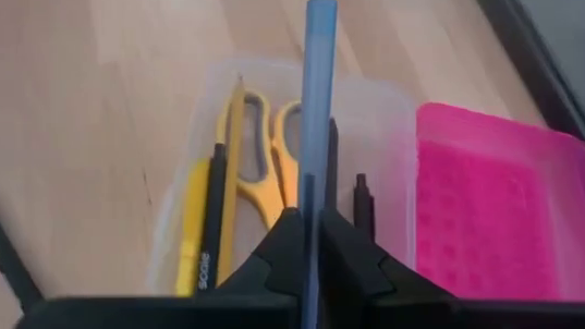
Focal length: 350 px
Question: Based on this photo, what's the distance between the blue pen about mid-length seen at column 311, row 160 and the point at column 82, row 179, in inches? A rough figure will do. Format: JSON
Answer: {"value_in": 6}

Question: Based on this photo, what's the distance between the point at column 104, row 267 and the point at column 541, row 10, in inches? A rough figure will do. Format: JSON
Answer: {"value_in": 16}

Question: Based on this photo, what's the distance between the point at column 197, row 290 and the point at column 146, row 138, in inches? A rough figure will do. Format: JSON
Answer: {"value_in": 4}

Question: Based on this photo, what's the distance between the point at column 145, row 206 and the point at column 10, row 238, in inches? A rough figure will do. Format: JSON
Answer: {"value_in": 3}

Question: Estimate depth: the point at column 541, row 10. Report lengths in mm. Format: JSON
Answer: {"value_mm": 330}

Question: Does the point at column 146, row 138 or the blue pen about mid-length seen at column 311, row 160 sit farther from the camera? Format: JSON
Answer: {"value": "point at column 146, row 138"}

